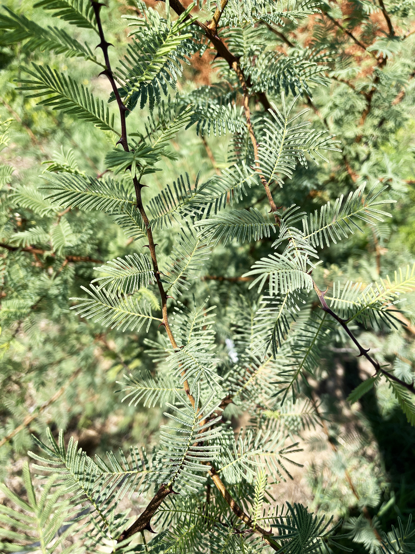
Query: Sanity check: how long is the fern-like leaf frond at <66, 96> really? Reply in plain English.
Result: Based on the photo, the length of the fern-like leaf frond at <66, 96> is estimated at 2.2 inches.
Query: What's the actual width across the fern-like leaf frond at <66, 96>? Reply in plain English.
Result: The fern-like leaf frond at <66, 96> is approximately 0.6 inches in width.
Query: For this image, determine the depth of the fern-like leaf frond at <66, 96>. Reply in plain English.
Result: The estimated depth of the fern-like leaf frond at <66, 96> from the camera is 7.0 inches.
